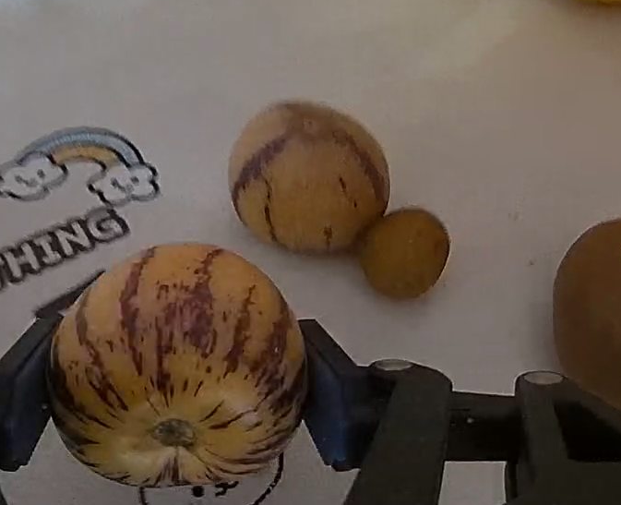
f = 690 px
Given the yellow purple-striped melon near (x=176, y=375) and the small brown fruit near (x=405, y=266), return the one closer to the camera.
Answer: I'd say the yellow purple-striped melon.
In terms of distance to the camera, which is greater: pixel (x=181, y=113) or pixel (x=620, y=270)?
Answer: The more distant is pixel (x=181, y=113).
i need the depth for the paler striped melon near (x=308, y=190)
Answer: Its depth is about 20.1 cm.
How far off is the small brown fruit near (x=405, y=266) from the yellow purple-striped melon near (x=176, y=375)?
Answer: 11.2 cm
